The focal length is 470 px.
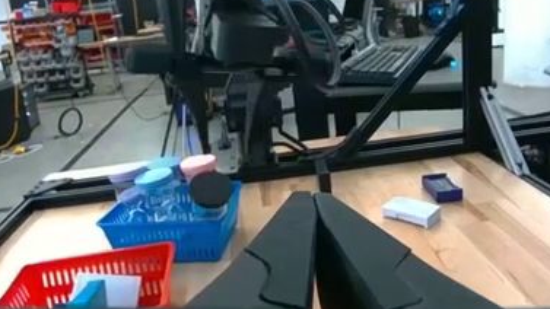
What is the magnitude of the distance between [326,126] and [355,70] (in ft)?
0.461

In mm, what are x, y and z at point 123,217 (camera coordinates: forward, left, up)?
(560, 180, -74)

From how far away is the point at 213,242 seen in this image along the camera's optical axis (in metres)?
0.538

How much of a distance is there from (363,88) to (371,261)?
0.972 metres

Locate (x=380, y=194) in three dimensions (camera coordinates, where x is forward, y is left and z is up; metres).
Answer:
(0.650, -0.143, -0.054)

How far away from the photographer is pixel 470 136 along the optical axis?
753mm

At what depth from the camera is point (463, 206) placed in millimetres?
588

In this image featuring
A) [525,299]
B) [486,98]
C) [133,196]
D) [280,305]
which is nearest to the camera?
[280,305]

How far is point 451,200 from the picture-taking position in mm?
609

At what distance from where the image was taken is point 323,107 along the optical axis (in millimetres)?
1061

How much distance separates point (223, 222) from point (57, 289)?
0.598ft

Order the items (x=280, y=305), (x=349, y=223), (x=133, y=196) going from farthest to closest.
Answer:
(x=133, y=196) > (x=349, y=223) > (x=280, y=305)

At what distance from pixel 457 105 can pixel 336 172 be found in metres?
0.294

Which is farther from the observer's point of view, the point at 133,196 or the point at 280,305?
the point at 133,196

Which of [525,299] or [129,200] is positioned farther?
[129,200]

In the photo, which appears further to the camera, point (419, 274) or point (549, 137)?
point (549, 137)

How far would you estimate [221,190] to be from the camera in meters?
0.562

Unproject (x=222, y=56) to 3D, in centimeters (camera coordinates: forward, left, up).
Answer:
(41.8, 4.7, 8.8)

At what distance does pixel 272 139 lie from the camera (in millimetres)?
762

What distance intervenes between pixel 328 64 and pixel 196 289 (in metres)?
0.265

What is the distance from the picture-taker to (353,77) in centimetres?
102.5

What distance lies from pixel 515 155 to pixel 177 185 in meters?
0.472

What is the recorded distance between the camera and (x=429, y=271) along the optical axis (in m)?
0.069
